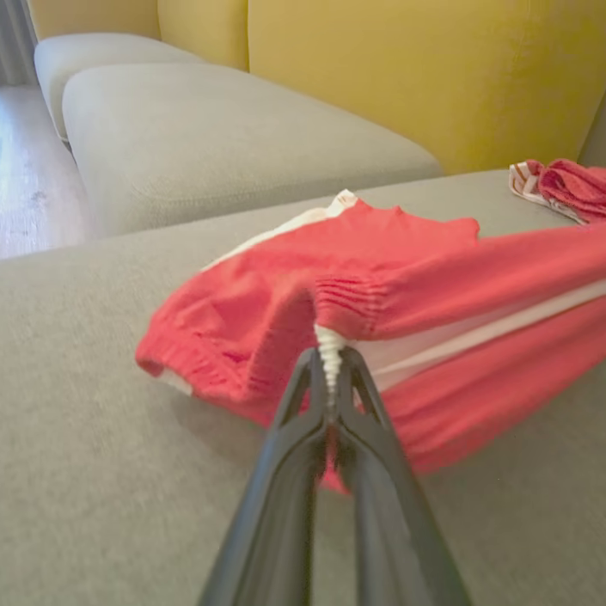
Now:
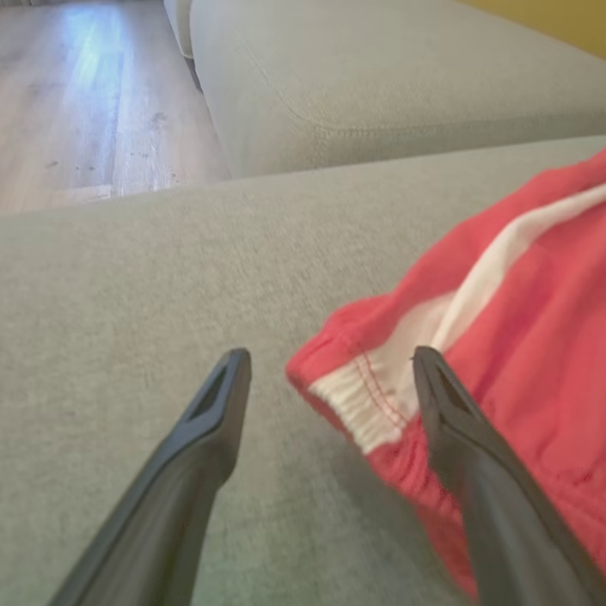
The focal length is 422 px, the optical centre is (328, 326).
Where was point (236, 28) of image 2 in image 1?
[96, 121]
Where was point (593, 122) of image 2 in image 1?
[374, 179]
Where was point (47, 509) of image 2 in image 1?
out of view
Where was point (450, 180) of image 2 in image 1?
[217, 233]
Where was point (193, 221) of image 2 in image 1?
[27, 275]
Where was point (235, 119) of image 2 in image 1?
[99, 196]
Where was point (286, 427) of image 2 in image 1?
[61, 373]
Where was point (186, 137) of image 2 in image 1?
[67, 213]
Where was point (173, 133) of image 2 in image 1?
[53, 210]
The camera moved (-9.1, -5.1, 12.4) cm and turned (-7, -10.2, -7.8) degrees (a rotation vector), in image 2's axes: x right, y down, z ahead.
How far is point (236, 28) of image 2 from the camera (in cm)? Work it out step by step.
Match in image 1: (96, 121)
Lens distortion: too large to triangulate
Depth ≈ 69.9 cm
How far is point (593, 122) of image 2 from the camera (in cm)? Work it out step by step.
Match in image 1: (374, 179)
Lens distortion: too large to triangulate
Depth ≈ 49.4 cm
